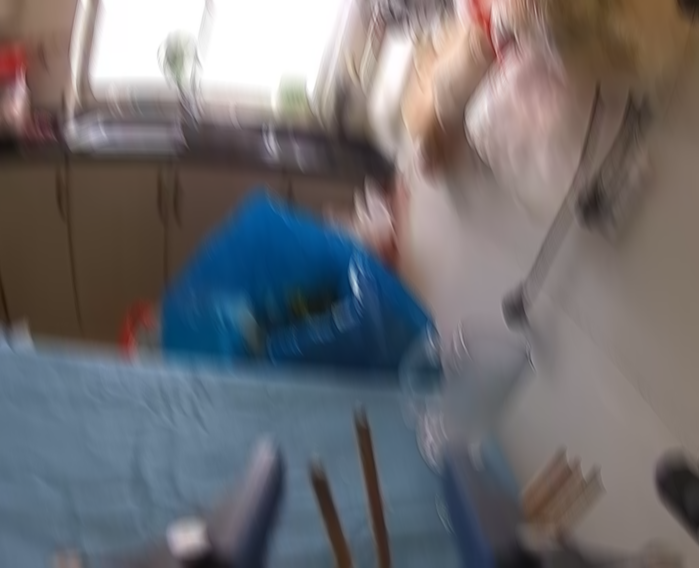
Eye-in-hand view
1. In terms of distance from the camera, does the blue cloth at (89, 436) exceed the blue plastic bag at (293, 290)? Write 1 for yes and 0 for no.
0
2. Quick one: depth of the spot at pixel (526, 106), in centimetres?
54.7 centimetres
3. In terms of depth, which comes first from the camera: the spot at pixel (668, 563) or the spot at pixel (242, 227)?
The spot at pixel (668, 563)
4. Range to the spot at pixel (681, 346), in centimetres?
36.2 centimetres
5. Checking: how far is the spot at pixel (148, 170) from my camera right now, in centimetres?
122.5 centimetres
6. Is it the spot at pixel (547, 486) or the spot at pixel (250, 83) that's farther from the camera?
The spot at pixel (250, 83)
